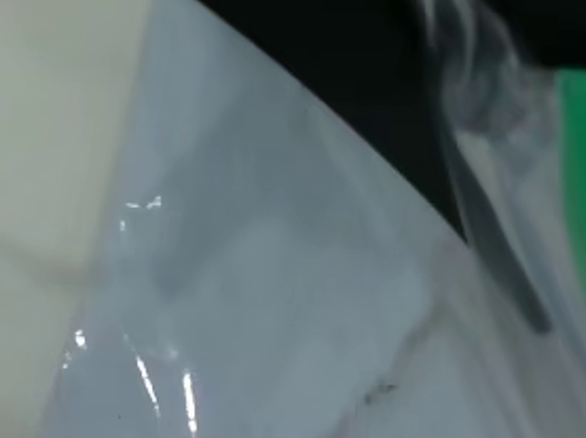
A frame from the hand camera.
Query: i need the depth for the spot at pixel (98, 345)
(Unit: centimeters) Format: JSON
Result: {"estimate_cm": 31.3}
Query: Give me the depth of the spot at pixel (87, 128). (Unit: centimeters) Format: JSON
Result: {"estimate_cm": 33.2}
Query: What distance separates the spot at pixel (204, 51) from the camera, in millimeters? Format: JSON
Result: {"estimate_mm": 329}
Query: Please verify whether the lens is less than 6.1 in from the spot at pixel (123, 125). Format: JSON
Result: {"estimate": false}
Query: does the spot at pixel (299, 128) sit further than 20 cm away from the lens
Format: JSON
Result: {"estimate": true}
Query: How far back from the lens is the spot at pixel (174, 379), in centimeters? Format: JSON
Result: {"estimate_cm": 30.5}
